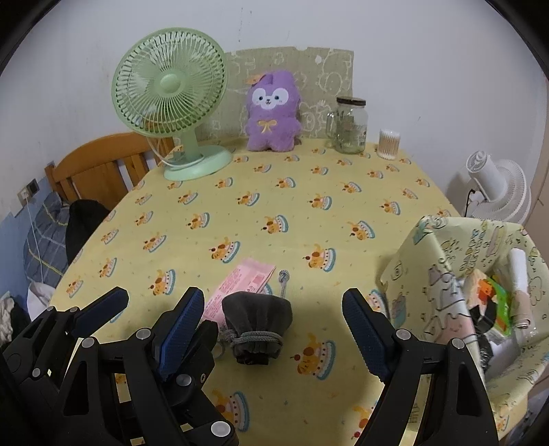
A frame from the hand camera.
the green fan at pixel <170, 92> depth (from camera): 261mm
the patterned fabric basket at pixel <442, 274> depth (from camera): 97mm
the point at <264, 399> or the pink packet at pixel <240, 284> farther away: the pink packet at pixel <240, 284>
the beige board at pixel <326, 75> z-depth: 435mm
the cotton-swab tub at pixel <389, 144> z distance from camera: 434mm
